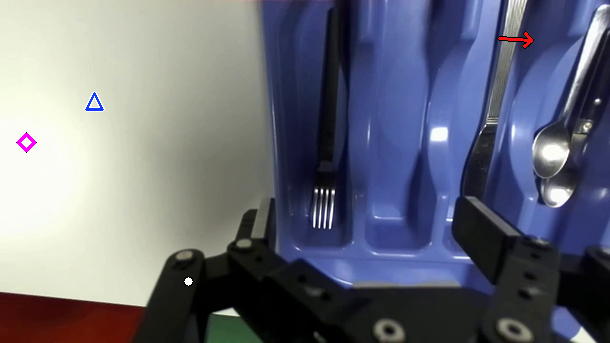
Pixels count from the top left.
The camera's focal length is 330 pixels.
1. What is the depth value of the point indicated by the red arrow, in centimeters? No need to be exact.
The camera is 25 cm from the point indicated by the red arrow.
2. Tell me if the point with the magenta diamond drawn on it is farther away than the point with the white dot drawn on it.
yes
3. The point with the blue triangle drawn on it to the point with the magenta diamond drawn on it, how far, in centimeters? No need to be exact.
I'd say 10 cm.
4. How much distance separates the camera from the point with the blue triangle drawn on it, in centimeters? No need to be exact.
The depth is 32 cm.
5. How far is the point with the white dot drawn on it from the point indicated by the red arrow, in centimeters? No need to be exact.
Roughly 29 cm in a straight line.
